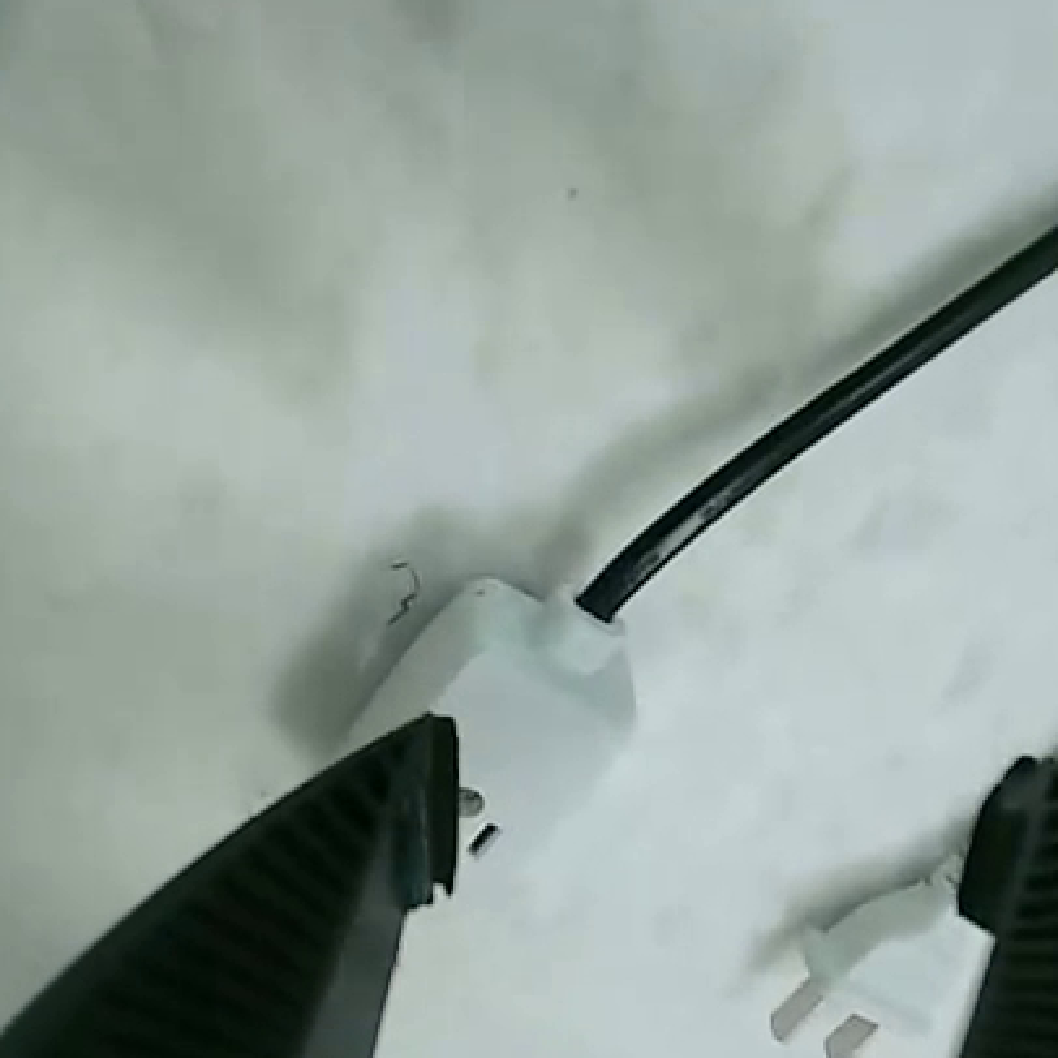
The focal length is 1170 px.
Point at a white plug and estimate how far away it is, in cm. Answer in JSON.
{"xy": [530, 676], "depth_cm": 15.1}
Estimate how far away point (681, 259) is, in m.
0.138
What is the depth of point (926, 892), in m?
0.188
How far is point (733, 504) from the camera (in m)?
0.146
